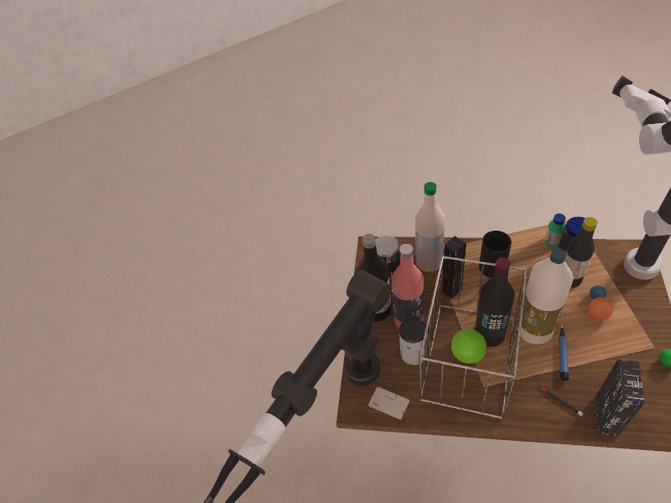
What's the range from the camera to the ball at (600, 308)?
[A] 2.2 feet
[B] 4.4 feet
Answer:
B
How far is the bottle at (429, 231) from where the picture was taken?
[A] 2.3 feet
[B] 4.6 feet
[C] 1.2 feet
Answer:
B
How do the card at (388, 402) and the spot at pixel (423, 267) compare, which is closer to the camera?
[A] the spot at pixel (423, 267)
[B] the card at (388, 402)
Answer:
B
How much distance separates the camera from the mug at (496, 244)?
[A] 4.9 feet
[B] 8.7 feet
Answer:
A
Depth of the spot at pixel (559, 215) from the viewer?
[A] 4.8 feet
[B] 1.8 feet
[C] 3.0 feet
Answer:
A
